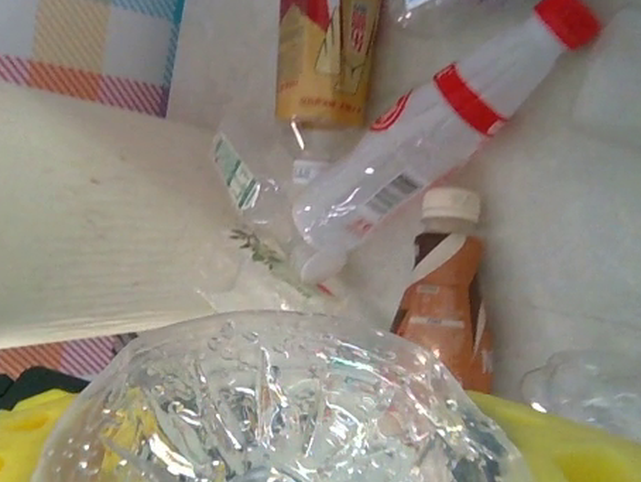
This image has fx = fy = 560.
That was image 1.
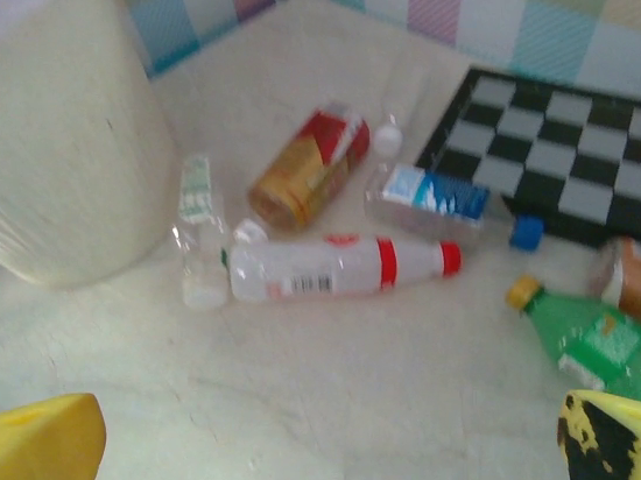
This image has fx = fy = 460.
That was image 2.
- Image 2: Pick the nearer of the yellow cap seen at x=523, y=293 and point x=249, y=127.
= yellow cap seen at x=523, y=293
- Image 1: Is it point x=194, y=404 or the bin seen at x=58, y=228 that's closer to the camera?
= point x=194, y=404
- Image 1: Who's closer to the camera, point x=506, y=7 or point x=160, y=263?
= point x=506, y=7
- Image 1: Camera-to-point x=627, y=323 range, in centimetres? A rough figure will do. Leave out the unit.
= 28
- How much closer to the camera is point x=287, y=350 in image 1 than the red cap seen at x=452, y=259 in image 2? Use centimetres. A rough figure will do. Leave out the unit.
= 33
